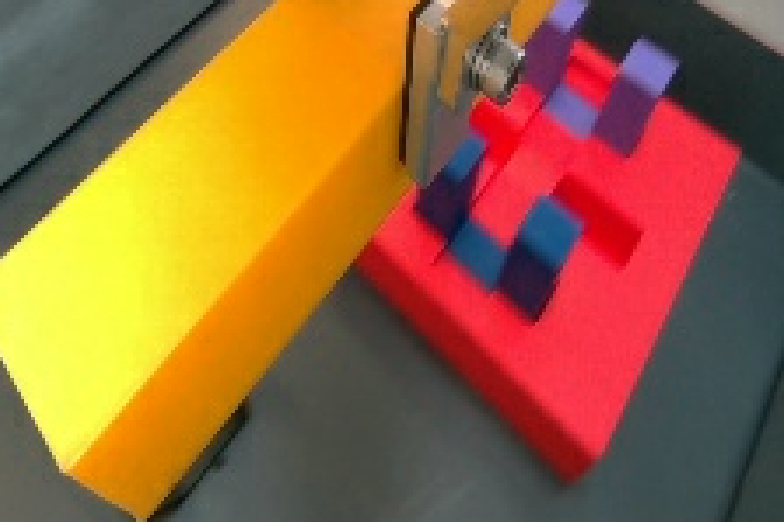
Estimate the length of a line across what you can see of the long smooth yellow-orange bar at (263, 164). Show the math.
True size ≈ 5.7 cm
Edge pixels: (177, 95), (363, 244)
Apparent size = √((363 − 177)² + (244 − 95)²) = 238 px
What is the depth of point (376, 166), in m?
0.140
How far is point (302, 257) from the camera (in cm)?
13.0
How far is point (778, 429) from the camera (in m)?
0.367
